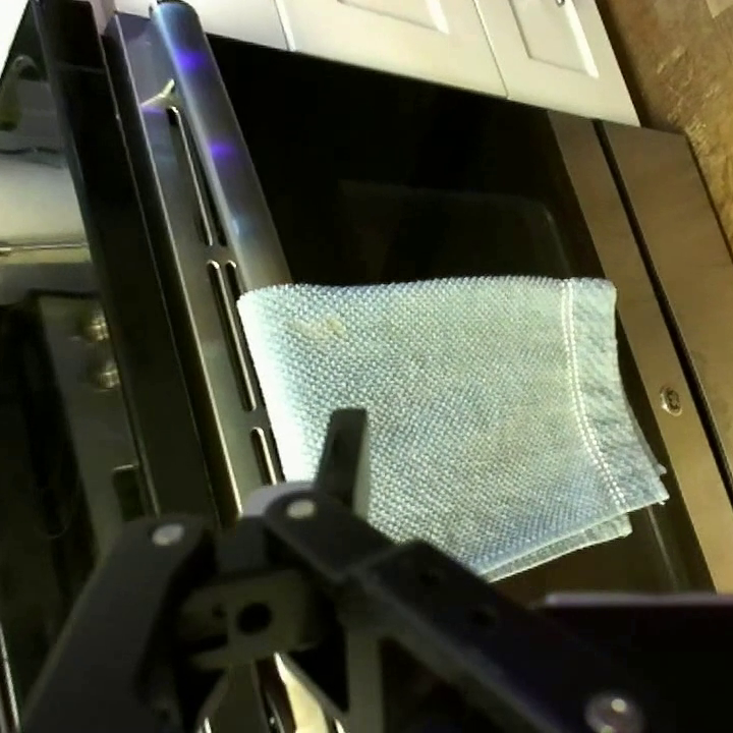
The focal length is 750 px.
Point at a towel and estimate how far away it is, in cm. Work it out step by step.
Location: (515, 469)
Opposite edges: (421, 282), (498, 577)
Apparent size = √((498 − 421)² + (577 − 282)²) = 305 px
Actual size ≈ 21.0 cm
Distance from the camera = focal length × actual size / apparent size = 750 × 21.0 / 305 = 51.6 cm
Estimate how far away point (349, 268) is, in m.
0.603
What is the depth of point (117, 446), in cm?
47.4
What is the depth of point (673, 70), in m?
1.134
